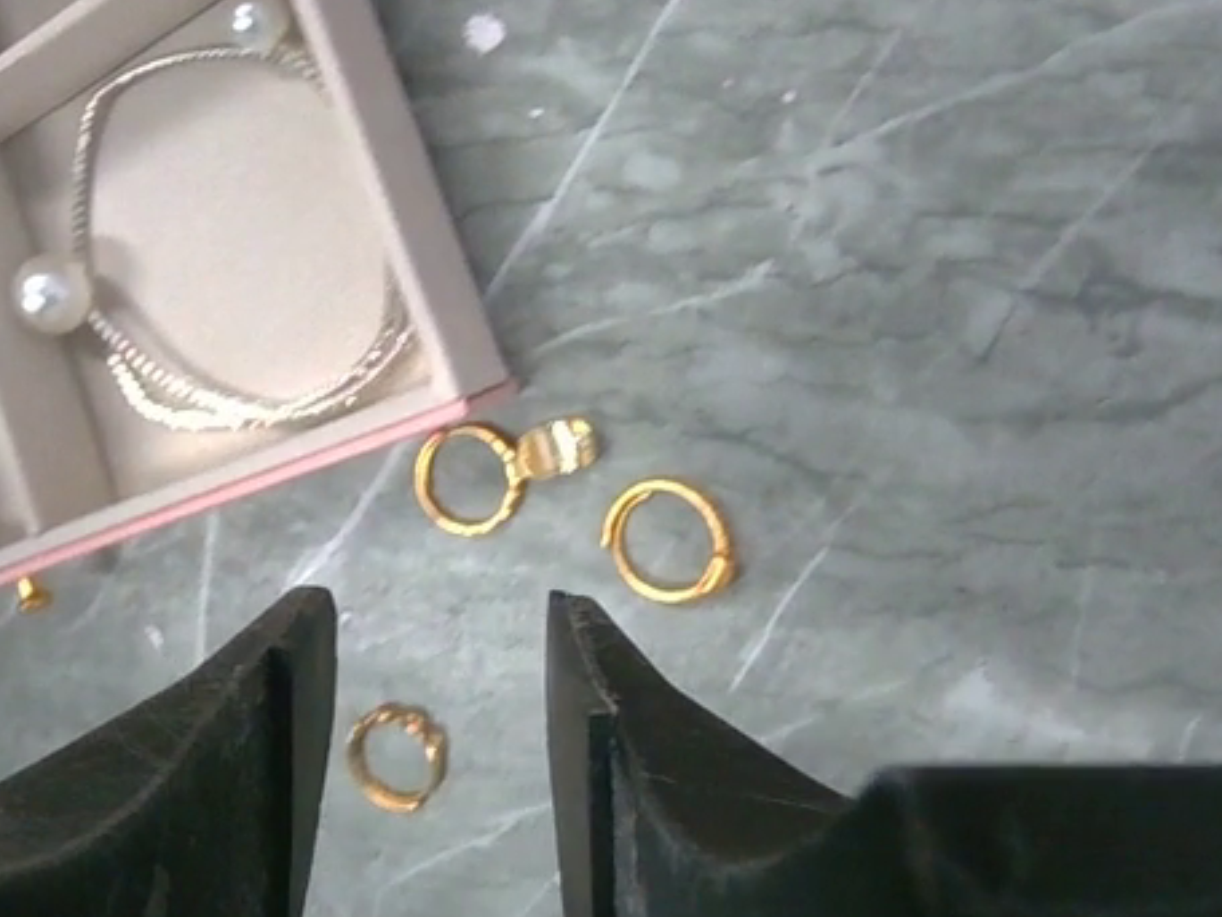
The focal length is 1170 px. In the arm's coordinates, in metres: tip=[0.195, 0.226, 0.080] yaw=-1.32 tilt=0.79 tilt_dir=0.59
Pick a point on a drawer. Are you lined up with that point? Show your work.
Drawer: at (381, 135)
Where the gripper would land, going straight down: (578, 530)
Error right in the picture ≈ -0.027 m
Error up in the picture ≈ 0.069 m
Picture right, in the arm's axes = (cos(yaw), sin(yaw)) = (cos(-1.32), sin(-1.32)) = (0.248, -0.969)
Picture up, in the arm's axes = (-sin(yaw), cos(yaw)) = (0.969, 0.248)
Move = error right · picture right + error up · picture up = -0.027 · (0.248, -0.969) + 0.069 · (0.969, 0.248) = (0.060, 0.043) m
Target = tip + move = (0.195, 0.226) + (0.060, 0.043) = (0.255, 0.269) m
Length of the move = √(0.060² + 0.043²) = 0.074 m
Lined up (within 0.02 m)? 0.074 ≥ 0.02, so no
